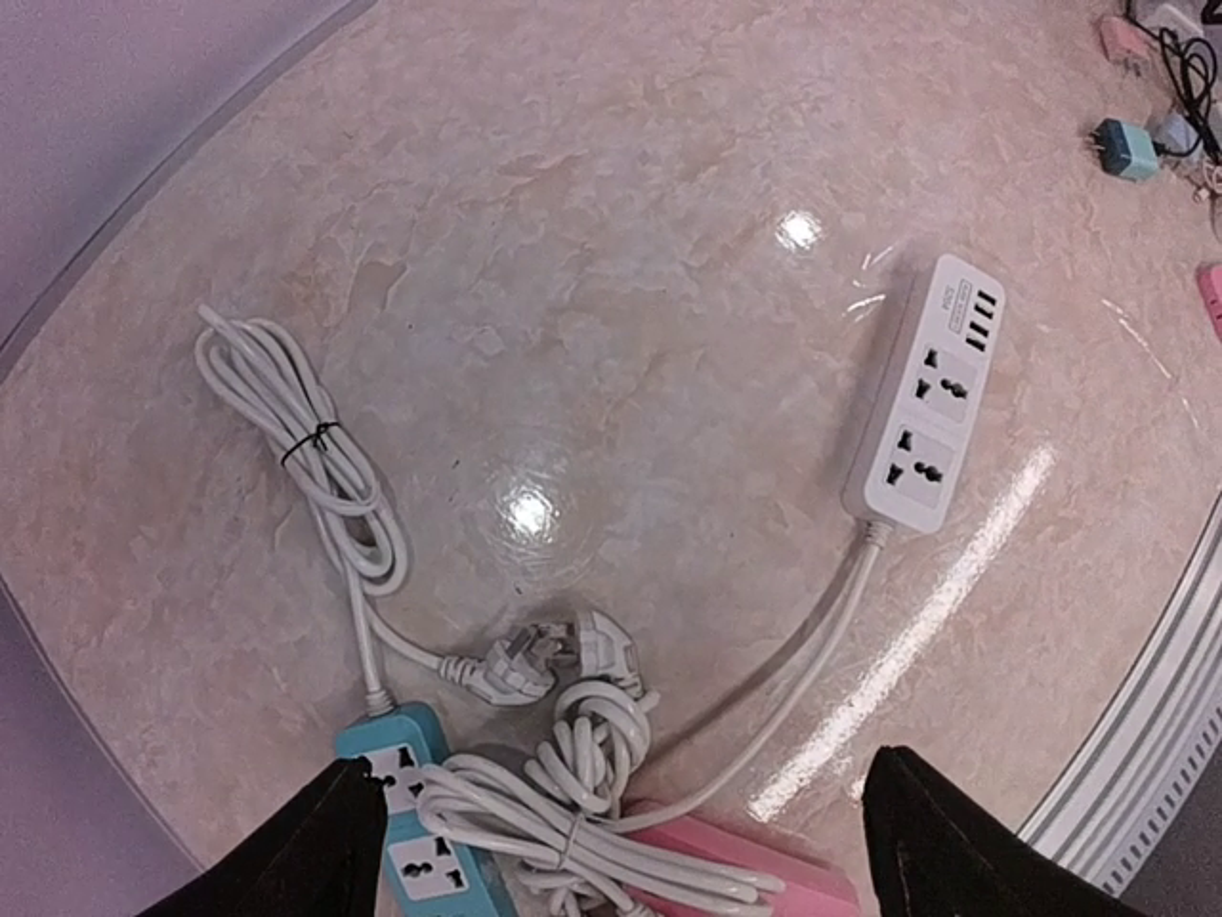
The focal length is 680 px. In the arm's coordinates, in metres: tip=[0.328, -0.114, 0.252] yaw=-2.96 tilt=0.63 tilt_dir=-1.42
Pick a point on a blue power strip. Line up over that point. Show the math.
Blue power strip: pixel (440, 877)
Where the gripper would land: (612, 649)
Error right in the picture ≈ -0.090 m
Error up in the picture ≈ -0.121 m
Picture right, in the arm's axes = (cos(yaw), sin(yaw)) = (cos(-2.96), sin(-2.96)) = (-0.984, -0.181)
Picture up, in the arm's axes = (-sin(yaw), cos(yaw)) = (0.181, -0.984)
Move = error right * picture right + error up * picture up = -0.090 * (-0.984, -0.181) + (-0.121) * (0.181, -0.984) = (0.067, 0.135) m
New position = tip + move = (0.328, -0.114) + (0.067, 0.135) = (0.395, 0.021) m
Distance to move = sqrt(0.067^2 + 0.135^2) = 0.151 m
Lined up before moving (within 0.02 m)? 0.151 >= 0.02, so no
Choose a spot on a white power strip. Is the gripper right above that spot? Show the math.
White power strip: pixel (930, 392)
Where the gripper would land: (612, 649)
Error right in the picture ≈ 0.171 m
Error up in the picture ≈ 0.122 m
Picture right, in the arm's axes = (cos(yaw), sin(yaw)) = (cos(-2.96), sin(-2.96)) = (-0.984, -0.181)
Picture up, in the arm's axes = (-sin(yaw), cos(yaw)) = (0.181, -0.984)
Move = error right * picture right + error up * picture up = 0.171 * (-0.984, -0.181) + 0.122 * (0.181, -0.984) = (-0.146, -0.151) m
New position = tip + move = (0.328, -0.114) + (-0.146, -0.151) = (0.182, -0.265) m
Distance to move = sqrt((-0.146)^2 + (-0.151)^2) = 0.210 m
Lined up (within 0.02 m)? 0.210 >= 0.02, so no
